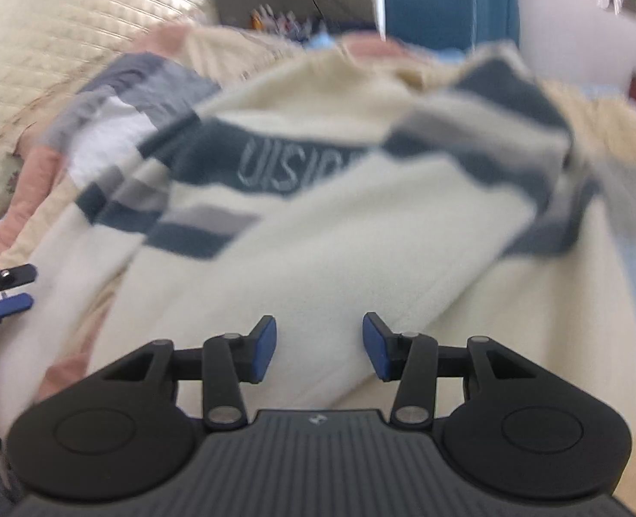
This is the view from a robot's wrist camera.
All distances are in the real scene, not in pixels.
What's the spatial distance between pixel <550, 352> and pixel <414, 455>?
Approximately 16.2 cm
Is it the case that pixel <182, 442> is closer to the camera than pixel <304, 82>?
Yes
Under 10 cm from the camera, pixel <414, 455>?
Yes
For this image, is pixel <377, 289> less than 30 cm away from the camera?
Yes
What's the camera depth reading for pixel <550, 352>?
Approximately 15.0 cm
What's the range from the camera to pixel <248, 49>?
Approximately 54.8 cm
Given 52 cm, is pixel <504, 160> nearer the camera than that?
Yes
